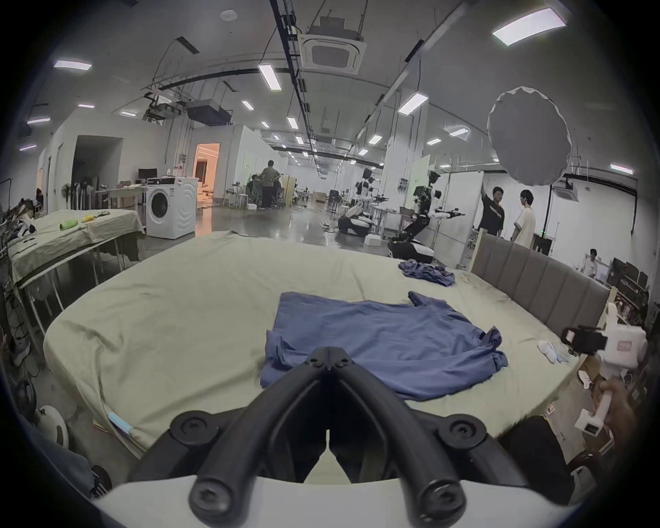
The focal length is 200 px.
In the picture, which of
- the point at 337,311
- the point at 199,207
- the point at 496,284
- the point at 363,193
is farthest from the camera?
the point at 199,207

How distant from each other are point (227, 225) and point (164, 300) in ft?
11.484

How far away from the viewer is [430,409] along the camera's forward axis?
0.255 m

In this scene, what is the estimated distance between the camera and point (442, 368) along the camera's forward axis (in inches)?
14.10

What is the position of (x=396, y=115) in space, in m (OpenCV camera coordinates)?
(2.251, -5.068, 5.117)

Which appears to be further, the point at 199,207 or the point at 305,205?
the point at 305,205

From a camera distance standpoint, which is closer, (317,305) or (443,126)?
(317,305)

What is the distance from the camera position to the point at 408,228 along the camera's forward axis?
2.872 meters

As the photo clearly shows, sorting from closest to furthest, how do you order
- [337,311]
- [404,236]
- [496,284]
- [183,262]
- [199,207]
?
[337,311]
[183,262]
[496,284]
[404,236]
[199,207]

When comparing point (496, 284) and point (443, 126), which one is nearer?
point (496, 284)

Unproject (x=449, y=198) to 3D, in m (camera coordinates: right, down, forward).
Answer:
(2.279, -1.271, 3.150)

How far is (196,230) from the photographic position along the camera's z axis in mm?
2711

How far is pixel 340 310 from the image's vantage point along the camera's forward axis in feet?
1.712

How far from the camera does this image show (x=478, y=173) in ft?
7.513

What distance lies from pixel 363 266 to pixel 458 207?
2961mm

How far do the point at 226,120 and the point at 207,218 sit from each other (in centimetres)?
457.7

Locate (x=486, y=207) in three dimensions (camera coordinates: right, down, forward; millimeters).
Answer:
(2616, -960, 2503)

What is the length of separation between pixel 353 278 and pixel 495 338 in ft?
1.867

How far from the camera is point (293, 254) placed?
0.970 m

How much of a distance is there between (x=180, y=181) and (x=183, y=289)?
2.382 metres

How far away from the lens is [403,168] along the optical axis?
570.1cm

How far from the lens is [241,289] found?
550 millimetres

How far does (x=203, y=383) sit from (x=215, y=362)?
53 millimetres
